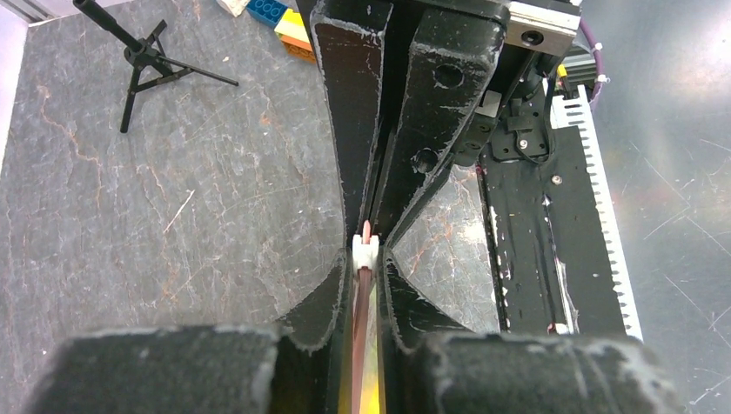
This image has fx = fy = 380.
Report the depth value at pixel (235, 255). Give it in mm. Around 474 mm
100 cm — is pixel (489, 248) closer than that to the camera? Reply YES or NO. YES
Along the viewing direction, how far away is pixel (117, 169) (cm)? Around 54 cm
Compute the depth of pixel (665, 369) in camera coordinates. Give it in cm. Around 36 cm
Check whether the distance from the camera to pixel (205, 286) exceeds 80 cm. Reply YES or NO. NO
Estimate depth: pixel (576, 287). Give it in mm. Around 388 mm
